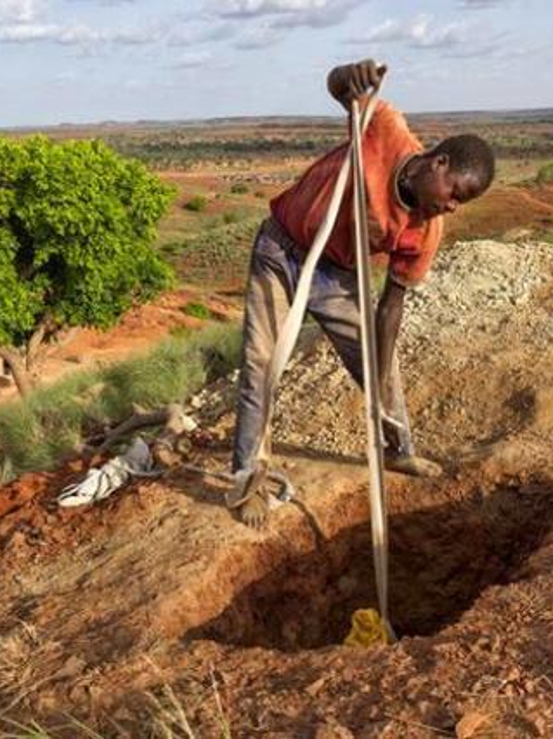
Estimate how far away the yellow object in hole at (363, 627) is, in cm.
320.5
